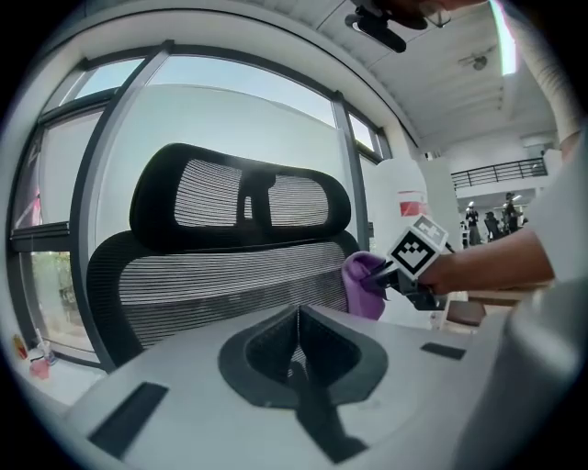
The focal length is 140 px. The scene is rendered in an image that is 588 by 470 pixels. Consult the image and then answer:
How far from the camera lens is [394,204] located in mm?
480

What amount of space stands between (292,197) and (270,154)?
25.21 inches

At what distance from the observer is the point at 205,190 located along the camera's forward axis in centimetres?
18.5

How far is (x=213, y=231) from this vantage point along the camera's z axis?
0.626 feet

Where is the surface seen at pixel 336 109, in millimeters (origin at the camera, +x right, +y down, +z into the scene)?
(421, -1264, 1080)

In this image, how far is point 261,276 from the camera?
0.231 meters

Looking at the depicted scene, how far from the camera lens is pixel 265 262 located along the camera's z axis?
24.0 cm

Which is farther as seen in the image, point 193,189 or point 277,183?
point 277,183

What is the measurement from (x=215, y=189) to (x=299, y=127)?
100.4 cm

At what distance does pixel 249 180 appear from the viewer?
24.3 cm

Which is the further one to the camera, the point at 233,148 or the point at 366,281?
the point at 233,148

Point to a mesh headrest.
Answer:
(240,198)

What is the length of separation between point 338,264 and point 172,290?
0.332 meters

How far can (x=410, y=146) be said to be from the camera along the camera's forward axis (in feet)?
4.683

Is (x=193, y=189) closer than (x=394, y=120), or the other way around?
(x=193, y=189)

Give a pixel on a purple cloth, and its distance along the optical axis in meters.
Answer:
(363, 302), 0.294 meters

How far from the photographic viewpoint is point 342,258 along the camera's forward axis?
336 millimetres

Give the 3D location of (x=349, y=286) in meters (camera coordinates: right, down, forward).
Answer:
(0.130, 0.125, 0.306)

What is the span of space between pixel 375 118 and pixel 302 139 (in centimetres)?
144.0
